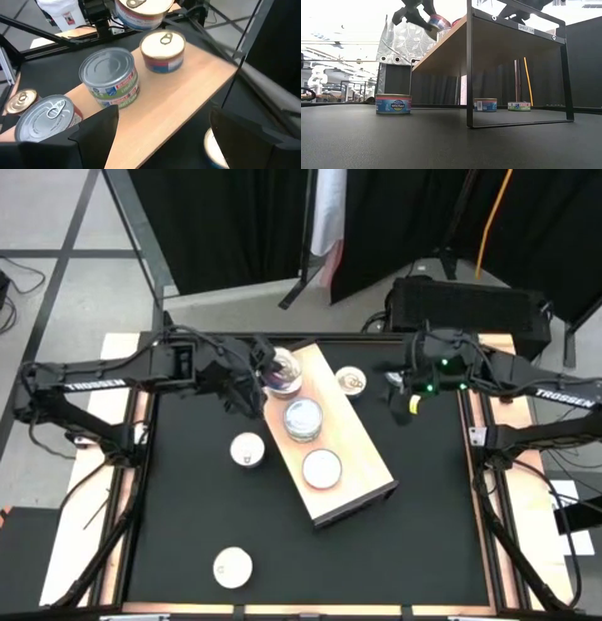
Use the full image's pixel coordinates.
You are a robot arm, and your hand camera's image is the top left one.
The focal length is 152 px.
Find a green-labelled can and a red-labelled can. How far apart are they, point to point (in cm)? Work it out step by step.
Green-labelled can: at (110, 77), depth: about 21.3 cm
Red-labelled can: at (47, 118), depth: about 22.6 cm
Offset across the image: about 11.5 cm
Depth offset = 22.6 - 21.3 = 1.3 cm
Total distance = sqrt(offset across the image^2 + depth offset^2) = sqrt(11.5^2 + 1.3^2) = 11.6 cm
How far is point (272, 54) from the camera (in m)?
1.239
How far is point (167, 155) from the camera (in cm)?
33.7
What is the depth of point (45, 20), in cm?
266.2
